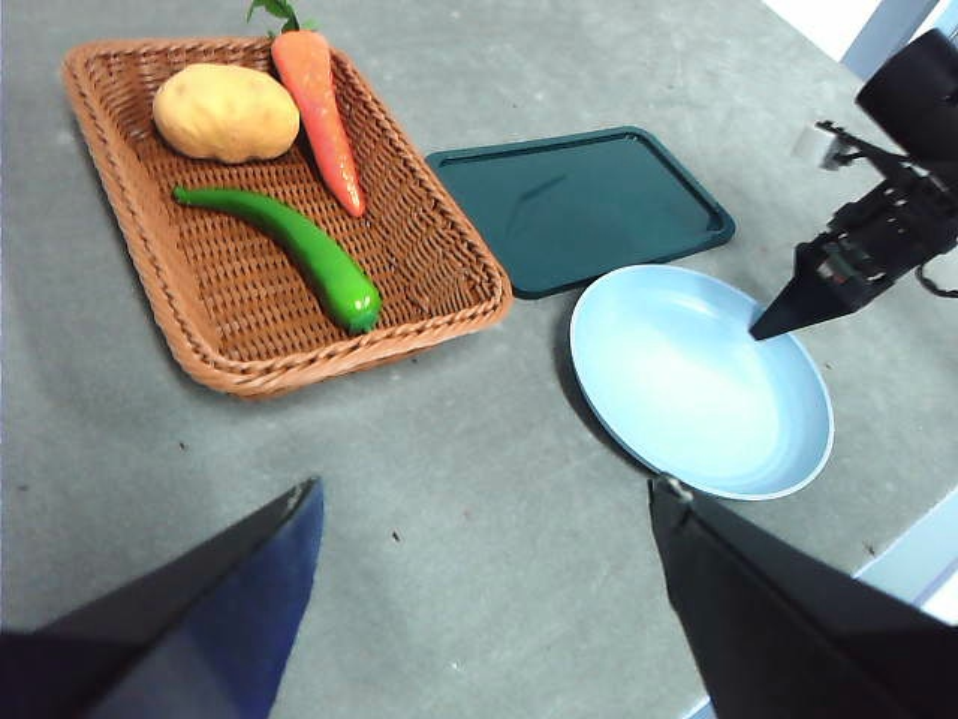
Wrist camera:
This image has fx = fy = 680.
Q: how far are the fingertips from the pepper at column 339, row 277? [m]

0.299 m

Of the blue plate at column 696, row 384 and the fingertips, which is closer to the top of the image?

The blue plate at column 696, row 384

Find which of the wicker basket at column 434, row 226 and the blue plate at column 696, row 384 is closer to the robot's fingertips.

The wicker basket

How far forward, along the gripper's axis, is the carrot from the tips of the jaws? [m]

0.397 m

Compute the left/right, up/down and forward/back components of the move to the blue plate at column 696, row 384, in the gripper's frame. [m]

0.152 m right, 0.120 m down and 0.349 m forward

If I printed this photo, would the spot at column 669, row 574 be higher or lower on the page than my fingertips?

Lower

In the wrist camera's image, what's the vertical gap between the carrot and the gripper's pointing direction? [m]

0.071 m up

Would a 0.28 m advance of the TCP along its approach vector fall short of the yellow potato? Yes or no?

Yes

